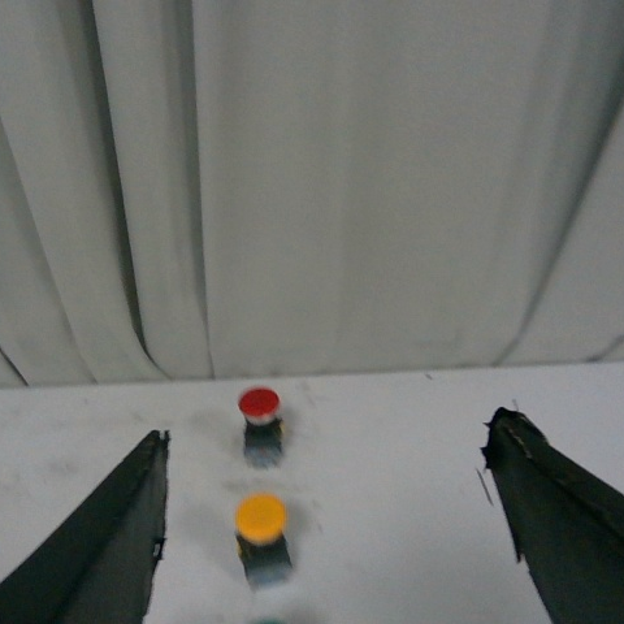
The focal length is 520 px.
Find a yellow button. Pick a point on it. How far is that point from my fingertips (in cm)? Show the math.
Where the fingertips would meet: at (305, 434), depth ≈ 10.0 cm
Yellow button: at (261, 512), depth ≈ 37.4 cm
Ahead = object depth − fingertip depth = 37.4 − 10.0 = 27.4 cm
Right of the fingertips ≈ -1.0 cm
Down from the fingertips ≈ 11.8 cm
Distance = √(ahead² + right² + down²) = √(27.4² + (-1.0)² + 11.8²) = 29.8 cm
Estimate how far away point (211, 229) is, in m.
0.448
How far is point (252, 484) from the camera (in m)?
0.485
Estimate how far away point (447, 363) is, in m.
0.583
